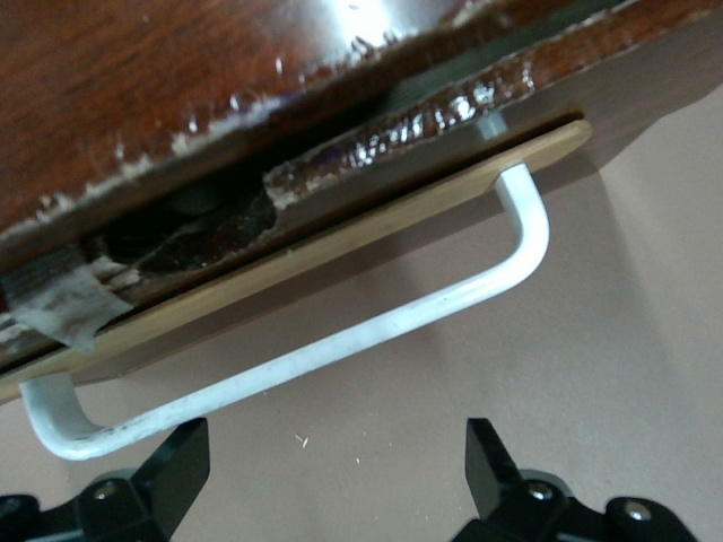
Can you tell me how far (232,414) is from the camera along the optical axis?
0.283 m

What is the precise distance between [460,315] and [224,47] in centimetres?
21.9

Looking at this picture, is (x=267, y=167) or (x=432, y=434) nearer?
(x=267, y=167)

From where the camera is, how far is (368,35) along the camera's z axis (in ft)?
0.240

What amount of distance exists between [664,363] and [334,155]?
25.1 cm

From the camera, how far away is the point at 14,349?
0.371 ft

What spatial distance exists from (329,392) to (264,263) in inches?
6.63

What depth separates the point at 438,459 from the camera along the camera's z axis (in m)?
0.262

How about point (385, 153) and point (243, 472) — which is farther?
point (243, 472)

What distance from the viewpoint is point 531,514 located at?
0.316ft

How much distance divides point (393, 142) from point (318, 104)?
0.020m

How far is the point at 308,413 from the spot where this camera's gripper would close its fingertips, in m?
0.117

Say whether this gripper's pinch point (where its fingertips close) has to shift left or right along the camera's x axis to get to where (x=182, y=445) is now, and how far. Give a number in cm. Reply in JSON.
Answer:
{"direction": "left", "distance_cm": 4.3}

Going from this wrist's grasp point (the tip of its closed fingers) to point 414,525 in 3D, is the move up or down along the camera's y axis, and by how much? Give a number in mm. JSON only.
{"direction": "down", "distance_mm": 87}

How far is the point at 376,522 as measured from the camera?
264 millimetres

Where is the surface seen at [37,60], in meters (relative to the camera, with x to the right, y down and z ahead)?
(-0.062, -0.041, 0.082)

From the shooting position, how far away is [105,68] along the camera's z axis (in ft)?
0.262

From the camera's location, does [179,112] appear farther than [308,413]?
No

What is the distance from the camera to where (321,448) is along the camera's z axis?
10.74 inches

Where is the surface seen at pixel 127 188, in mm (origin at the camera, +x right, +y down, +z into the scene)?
(-44, -16, 80)

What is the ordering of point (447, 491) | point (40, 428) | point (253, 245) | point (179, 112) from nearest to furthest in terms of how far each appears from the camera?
point (179, 112)
point (253, 245)
point (40, 428)
point (447, 491)

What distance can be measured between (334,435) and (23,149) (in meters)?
0.232

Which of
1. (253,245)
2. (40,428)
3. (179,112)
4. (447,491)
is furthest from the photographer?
(447,491)

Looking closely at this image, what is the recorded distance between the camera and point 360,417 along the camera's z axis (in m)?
0.271

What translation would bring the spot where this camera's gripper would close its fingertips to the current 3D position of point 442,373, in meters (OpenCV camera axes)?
(0.057, -0.003, 0.102)

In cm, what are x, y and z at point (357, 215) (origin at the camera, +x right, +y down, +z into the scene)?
(-0.2, -1.7, 12.4)

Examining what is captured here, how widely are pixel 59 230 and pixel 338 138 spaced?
0.189ft
